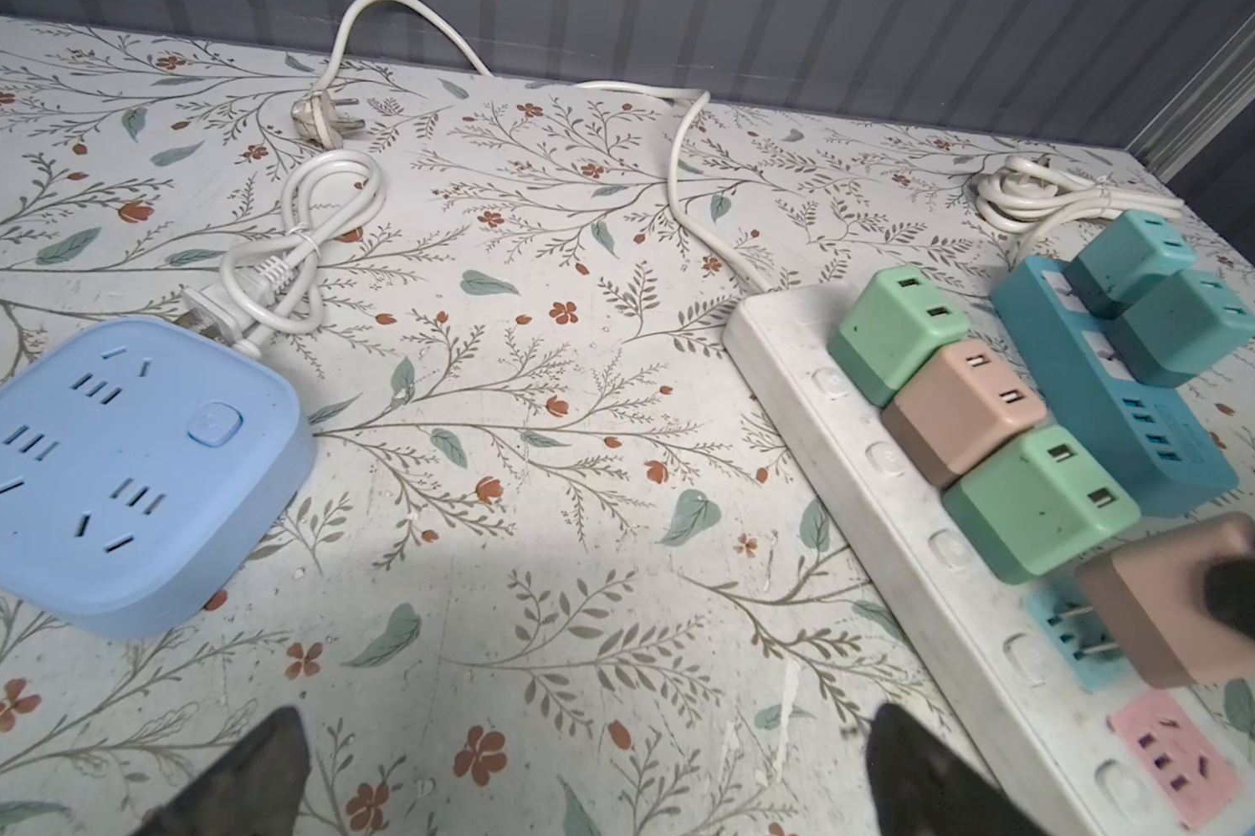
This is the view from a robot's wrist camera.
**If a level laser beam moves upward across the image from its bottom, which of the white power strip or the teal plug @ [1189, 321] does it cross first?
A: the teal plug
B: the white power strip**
B

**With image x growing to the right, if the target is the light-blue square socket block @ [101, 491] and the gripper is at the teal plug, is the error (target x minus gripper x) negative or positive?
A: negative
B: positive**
A

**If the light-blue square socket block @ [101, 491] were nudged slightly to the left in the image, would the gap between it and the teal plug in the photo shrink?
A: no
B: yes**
A

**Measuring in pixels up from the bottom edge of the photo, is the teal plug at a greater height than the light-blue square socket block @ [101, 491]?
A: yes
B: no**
A

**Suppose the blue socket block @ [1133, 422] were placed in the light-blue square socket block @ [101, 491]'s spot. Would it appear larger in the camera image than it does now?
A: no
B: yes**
B

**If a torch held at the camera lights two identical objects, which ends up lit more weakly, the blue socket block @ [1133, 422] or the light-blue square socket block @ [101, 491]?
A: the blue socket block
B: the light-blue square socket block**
A

